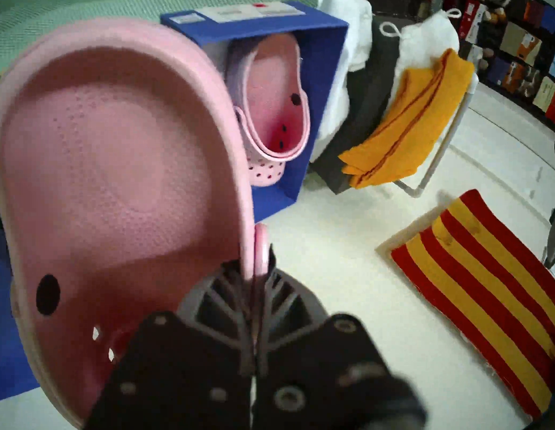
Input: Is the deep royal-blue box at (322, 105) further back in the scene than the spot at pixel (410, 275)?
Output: Nope
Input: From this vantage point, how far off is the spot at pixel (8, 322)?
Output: Approximately 171mm
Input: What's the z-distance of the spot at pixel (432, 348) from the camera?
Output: Approximately 404mm
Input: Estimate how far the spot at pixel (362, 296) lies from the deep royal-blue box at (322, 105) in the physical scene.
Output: Approximately 319mm
